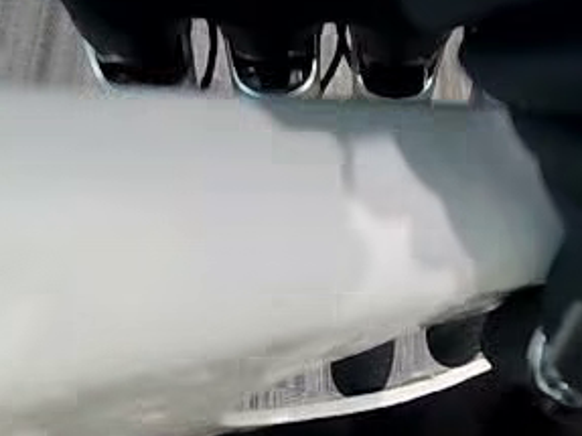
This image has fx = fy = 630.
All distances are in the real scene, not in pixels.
Query: Report the point-to-point distance between the point at (313, 126) and the point at (580, 264).
Result: 1.5 inches
Query: How far back from the point at (520, 242) is the point at (463, 351) along the optical axis?
Result: 1.4 inches
Query: How far is the point at (110, 374) from me, looking through this camera?
Result: 2.4 inches
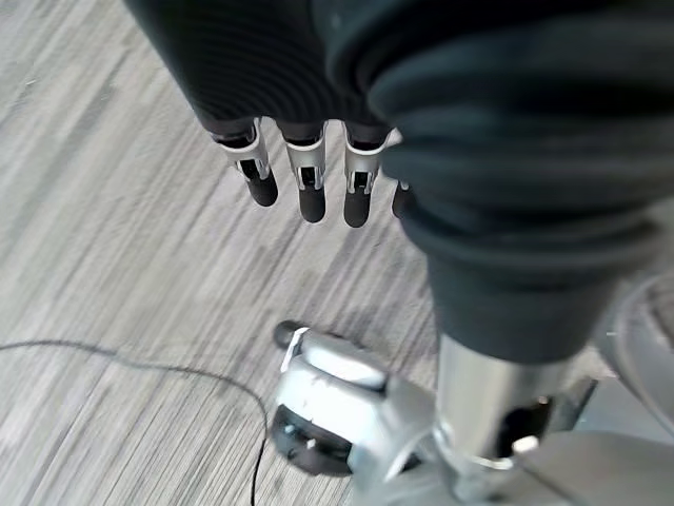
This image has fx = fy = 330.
Query: Report the point-to-point distance between the point at (232, 195) and the point at (160, 349).
Result: 11.7 inches
Query: How far back from the point at (185, 21) is the point at (232, 195) along the optical axis?
Result: 21.1 inches
Query: How far is the point at (306, 33) from me, looking through this camera?
Result: 2.4 inches
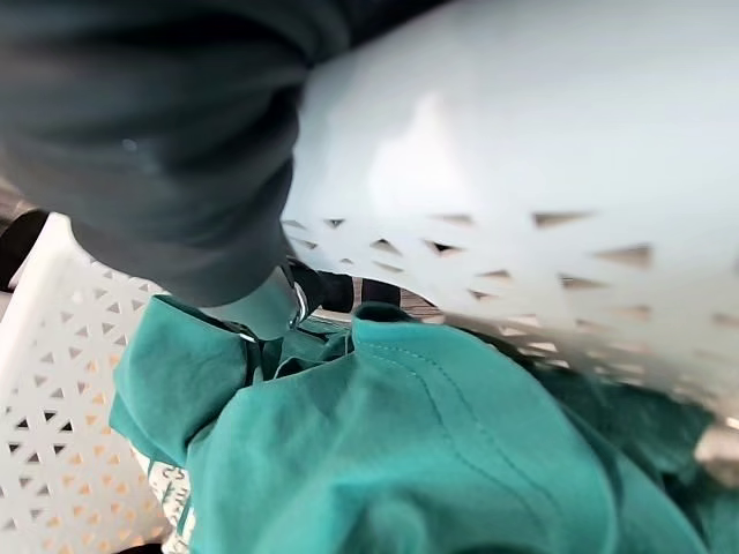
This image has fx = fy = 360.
Query: Report the point-to-point distance between the point at (340, 127) and the point at (516, 465).
Result: 3.5 inches
Query: How far is the point at (181, 251) from me, looking through this camera?
Result: 3.0 inches
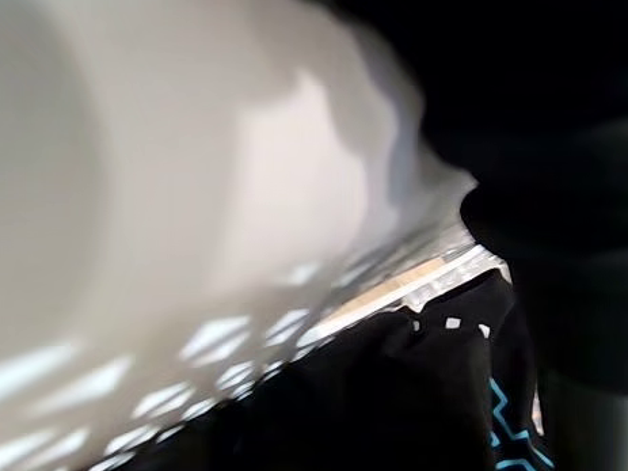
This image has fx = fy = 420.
Query: Report the point-to-point distance between the point at (410, 170) and the point at (319, 287).
Result: 1.2 inches
Query: How far is the point at (156, 292) from me, looking through this camera?
Result: 2.3 inches
